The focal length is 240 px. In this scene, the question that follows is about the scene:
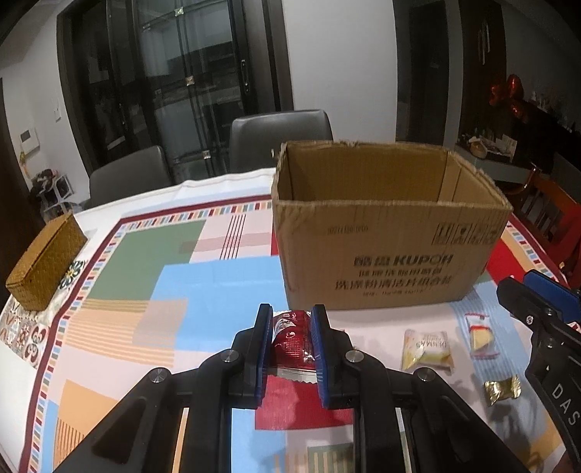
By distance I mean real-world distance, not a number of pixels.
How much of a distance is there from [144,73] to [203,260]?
148.9cm

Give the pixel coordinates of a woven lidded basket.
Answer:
(43, 259)

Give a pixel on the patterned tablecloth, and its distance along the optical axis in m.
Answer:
(148, 282), 0.334 m

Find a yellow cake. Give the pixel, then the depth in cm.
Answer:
[480, 334], 19.6 cm

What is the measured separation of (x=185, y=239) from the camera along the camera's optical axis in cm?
41.4

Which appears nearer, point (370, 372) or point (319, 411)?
point (370, 372)

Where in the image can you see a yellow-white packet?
(426, 350)

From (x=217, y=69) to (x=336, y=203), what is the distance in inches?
54.95

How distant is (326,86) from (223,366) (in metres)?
1.334

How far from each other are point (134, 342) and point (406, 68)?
3.833 meters

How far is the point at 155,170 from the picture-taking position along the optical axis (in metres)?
0.689

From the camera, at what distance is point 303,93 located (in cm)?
110.7

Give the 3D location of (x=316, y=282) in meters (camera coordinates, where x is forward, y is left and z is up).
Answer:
(0.228, -0.025, -0.044)

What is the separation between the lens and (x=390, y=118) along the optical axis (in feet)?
3.859

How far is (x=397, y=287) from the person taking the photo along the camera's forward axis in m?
0.228

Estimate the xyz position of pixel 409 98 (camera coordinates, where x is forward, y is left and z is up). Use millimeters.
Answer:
(2714, -1713, 2030)

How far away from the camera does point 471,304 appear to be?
23.8 cm

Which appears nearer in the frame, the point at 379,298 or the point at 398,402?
the point at 398,402

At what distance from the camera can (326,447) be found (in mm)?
148

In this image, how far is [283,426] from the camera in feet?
0.554

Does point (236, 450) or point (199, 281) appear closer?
point (236, 450)

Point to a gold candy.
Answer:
(502,388)

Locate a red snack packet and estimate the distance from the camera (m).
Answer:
[292, 336], 0.106 m
